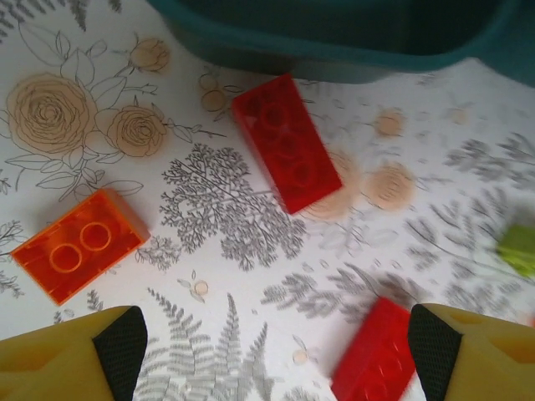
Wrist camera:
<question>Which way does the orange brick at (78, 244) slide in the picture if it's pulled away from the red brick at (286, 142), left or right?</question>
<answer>left</answer>
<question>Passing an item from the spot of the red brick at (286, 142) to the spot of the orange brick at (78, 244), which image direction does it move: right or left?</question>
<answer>left</answer>
